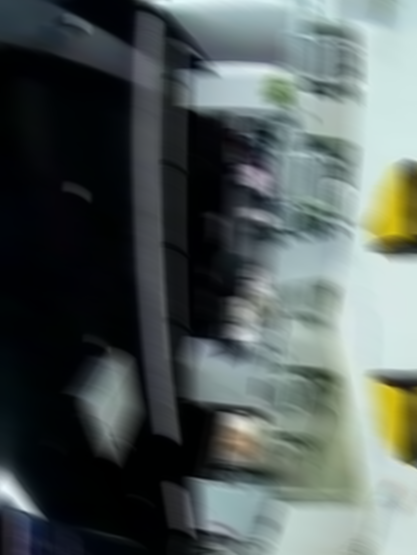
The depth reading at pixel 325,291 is 3.79m.
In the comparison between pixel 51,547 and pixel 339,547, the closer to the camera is pixel 51,547.
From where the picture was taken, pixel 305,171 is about 2.88m away.
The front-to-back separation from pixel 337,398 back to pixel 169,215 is 1.50m.
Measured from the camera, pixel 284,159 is 2.90m away.
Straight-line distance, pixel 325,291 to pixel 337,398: 1.28m.
